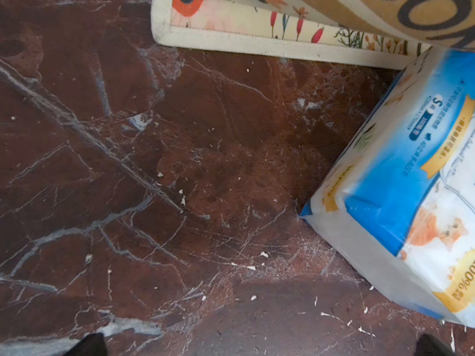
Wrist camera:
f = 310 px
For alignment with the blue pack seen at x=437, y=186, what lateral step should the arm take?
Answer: 8.6 centimeters right.
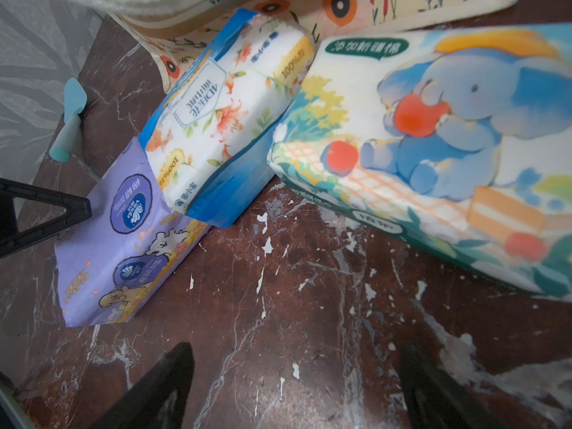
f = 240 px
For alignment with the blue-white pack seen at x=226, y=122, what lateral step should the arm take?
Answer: 4.3 centimeters left.
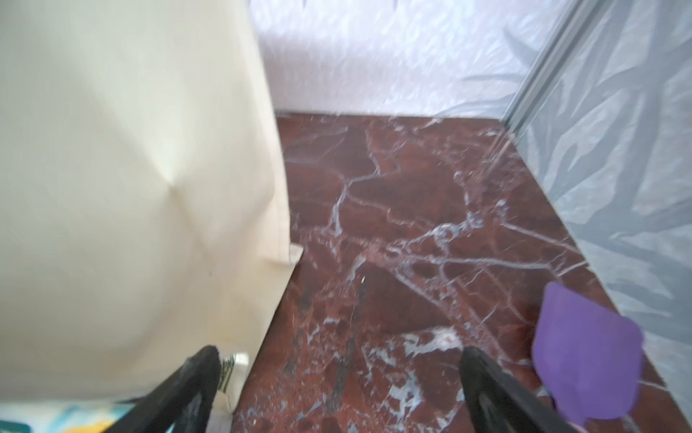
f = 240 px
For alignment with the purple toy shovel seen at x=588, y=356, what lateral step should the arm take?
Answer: 20.4 centimeters right.
